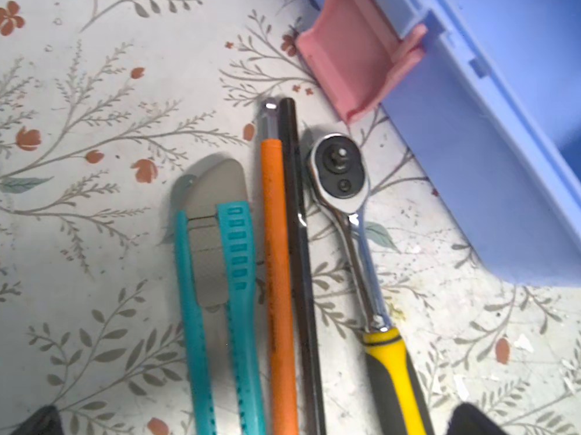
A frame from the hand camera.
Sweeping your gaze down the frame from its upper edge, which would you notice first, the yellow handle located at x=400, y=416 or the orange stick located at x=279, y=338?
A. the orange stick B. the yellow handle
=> A
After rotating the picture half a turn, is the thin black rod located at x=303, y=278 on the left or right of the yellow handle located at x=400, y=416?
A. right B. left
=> A
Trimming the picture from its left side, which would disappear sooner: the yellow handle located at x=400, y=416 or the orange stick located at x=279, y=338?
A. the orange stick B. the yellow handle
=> A
